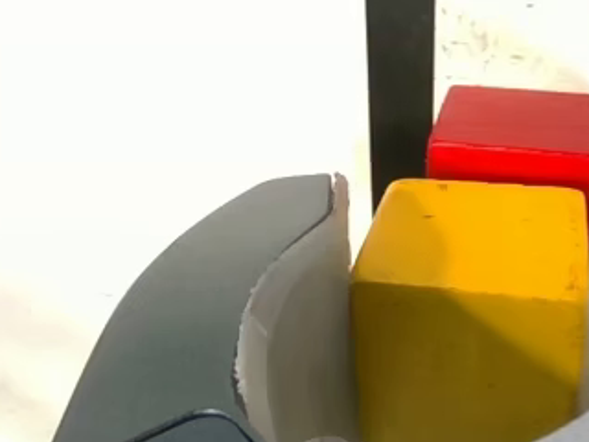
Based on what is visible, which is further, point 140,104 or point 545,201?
point 140,104

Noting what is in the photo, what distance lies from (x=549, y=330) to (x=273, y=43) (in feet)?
0.40

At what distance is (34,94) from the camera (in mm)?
232

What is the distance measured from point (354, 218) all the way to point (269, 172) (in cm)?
2.9

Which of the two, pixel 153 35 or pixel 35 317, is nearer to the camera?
pixel 153 35

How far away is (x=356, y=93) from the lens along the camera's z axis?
0.654 ft

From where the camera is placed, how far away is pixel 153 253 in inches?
9.83

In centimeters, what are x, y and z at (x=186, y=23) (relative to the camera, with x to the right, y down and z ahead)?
(-3.0, -5.5, 20.5)

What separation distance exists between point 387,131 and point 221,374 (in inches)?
5.27

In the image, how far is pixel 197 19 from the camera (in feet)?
0.67

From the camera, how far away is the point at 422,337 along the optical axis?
11.7 cm

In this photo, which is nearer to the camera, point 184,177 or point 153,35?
point 153,35

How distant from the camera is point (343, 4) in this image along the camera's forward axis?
0.619ft

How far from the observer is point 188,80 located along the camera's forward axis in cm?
21.3

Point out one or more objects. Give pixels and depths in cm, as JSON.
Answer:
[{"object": "yellow cube", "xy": [472, 315], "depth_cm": 11.3}, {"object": "red cube", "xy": [525, 135], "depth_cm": 15.7}]

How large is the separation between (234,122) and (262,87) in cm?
1.5

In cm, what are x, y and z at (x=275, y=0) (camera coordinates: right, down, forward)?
(-0.5, -5.8, 19.4)

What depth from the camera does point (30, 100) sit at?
23.4 centimetres
